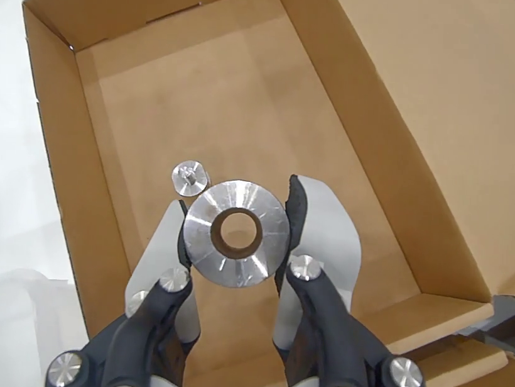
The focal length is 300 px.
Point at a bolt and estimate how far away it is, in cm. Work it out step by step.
Pixel: (191, 177)
Opposite edges: (174, 187), (204, 169)
Size in pixels = sqrt((204 - 174)**2 + (187 - 169)**2) = 35 px
True size ~ 2.3 cm
Depth = focal length * true size / size in pixels = 300 * 2.3 / 35 = 19.7 cm
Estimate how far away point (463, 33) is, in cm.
24.1
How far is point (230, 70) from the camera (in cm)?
26.7
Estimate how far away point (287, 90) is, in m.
0.258
